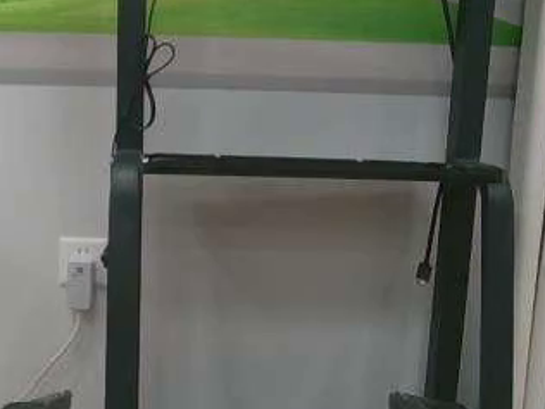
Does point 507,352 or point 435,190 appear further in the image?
point 435,190

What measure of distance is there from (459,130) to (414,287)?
0.296 metres

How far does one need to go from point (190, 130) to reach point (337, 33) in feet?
0.950

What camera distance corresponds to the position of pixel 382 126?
118.2 cm

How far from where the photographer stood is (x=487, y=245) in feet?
3.169

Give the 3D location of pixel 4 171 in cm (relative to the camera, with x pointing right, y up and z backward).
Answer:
(-45.5, 5.6, -110.9)

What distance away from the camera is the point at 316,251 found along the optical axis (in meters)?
1.191

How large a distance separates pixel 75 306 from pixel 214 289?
0.244 meters

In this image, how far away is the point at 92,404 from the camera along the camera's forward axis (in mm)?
1173

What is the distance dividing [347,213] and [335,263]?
90 mm

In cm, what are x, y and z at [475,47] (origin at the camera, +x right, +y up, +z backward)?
(30.0, 23.3, -106.5)

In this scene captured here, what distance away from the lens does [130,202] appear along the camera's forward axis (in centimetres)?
88.5

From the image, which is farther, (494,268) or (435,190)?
(435,190)

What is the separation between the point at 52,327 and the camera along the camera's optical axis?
3.772ft

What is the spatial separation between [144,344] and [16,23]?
58.5cm

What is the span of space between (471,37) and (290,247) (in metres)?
0.437

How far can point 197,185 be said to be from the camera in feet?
3.777

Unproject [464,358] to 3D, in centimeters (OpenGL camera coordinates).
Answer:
(33.3, -27.0, -120.3)

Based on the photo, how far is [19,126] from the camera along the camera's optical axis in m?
1.104

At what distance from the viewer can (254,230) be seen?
117.3 centimetres
